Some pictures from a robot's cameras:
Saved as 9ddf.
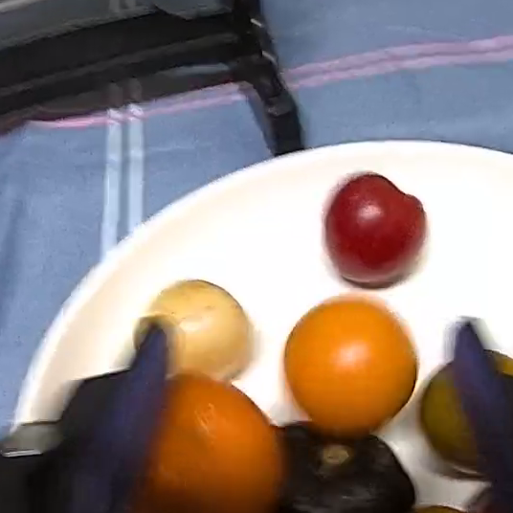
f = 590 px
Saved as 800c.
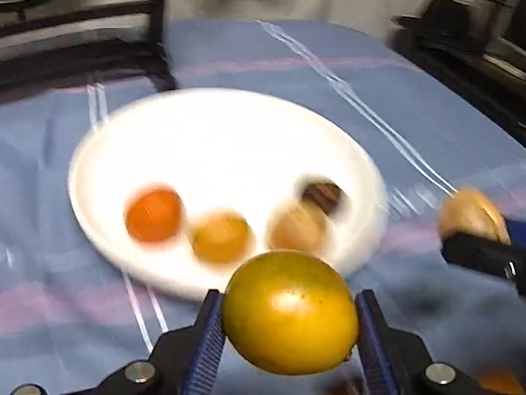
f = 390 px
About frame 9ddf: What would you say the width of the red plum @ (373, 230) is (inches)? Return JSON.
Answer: {"estimate_in": 1.6}
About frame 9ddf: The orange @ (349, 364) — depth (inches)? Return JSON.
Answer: {"estimate_in": 5.6}
